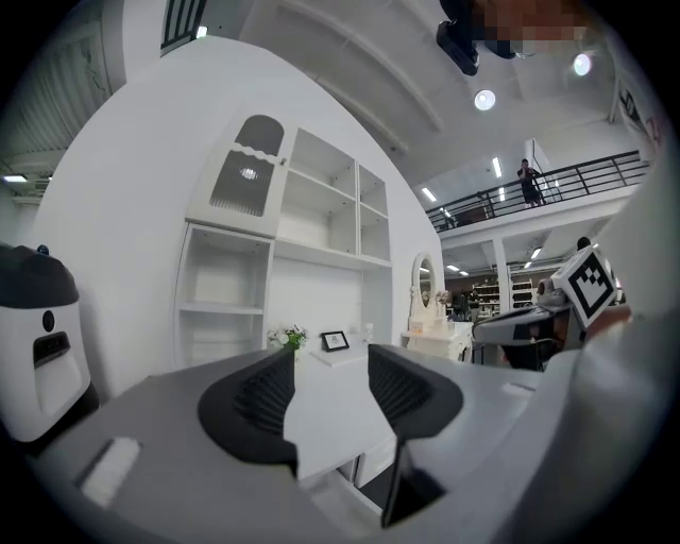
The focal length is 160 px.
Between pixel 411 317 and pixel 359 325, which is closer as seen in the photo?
pixel 359 325

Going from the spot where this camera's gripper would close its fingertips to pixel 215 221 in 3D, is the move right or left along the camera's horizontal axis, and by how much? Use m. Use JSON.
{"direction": "left", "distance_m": 0.368}

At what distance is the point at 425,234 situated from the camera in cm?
194.0

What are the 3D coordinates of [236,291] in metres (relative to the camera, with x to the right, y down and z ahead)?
(-0.433, 0.100, 0.643)

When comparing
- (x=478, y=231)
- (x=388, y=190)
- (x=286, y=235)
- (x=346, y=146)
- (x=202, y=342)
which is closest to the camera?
(x=202, y=342)

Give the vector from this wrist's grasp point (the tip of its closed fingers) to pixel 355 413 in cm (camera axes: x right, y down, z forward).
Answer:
(4.5, 31.3, 21.2)

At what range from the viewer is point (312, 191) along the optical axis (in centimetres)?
74.1

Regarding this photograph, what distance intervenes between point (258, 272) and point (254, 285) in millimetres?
103

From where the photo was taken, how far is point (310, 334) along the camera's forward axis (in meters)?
0.824

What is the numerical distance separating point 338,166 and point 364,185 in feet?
0.811

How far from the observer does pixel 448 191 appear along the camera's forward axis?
160.35 inches

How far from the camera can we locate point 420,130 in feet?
11.554

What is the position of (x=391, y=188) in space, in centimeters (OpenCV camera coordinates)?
(61.1, -86.4, 156.3)

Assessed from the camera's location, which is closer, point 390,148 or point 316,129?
point 316,129

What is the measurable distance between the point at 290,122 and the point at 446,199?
5.384 meters

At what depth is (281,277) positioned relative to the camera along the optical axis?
30.33 inches

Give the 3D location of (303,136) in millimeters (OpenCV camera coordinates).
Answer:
(-165, -705, 703)

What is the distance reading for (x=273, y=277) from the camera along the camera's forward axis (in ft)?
2.453

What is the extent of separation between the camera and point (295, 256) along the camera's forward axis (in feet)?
2.495

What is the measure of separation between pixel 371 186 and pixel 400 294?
0.935m

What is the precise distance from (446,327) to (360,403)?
149.0 cm

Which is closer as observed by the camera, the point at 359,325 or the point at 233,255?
the point at 233,255

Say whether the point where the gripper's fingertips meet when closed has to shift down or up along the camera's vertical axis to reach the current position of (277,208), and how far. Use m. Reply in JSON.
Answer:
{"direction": "up", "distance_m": 0.269}

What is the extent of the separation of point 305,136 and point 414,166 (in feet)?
16.936

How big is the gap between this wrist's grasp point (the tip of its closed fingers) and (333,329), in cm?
86.0

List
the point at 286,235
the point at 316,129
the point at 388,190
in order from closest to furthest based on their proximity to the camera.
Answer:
the point at 286,235, the point at 316,129, the point at 388,190

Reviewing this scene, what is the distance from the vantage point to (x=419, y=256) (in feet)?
5.325
